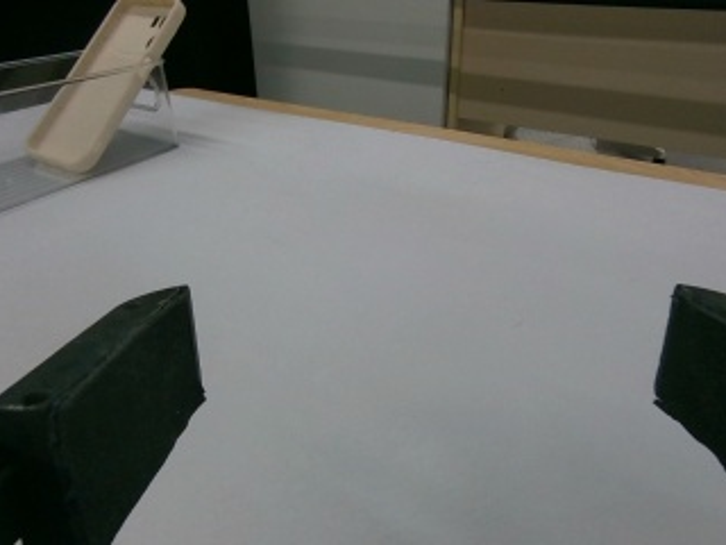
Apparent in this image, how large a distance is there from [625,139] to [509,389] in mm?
1370

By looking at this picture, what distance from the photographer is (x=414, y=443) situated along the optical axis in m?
0.18

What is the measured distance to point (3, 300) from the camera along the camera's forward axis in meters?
0.26

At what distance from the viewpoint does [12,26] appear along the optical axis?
103.5 cm

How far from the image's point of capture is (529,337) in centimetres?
22.4

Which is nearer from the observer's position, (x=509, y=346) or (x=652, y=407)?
(x=652, y=407)

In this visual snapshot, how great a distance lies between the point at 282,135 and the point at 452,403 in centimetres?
35.1

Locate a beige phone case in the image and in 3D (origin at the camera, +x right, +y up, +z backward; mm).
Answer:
(105, 82), at (-195, 144, -381)

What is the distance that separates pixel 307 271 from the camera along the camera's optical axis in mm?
275

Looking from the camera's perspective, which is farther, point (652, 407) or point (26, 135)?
point (26, 135)

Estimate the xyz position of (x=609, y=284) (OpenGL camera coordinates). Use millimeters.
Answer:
(131, -7, -256)

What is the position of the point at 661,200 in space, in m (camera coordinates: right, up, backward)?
(0.210, 0.050, -0.336)

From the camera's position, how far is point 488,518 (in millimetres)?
154

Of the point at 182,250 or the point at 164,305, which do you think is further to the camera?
the point at 182,250

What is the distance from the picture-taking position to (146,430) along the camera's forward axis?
0.08 metres

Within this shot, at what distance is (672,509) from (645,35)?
53.16 inches

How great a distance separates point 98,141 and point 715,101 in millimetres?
1364

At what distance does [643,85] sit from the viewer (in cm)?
123.1
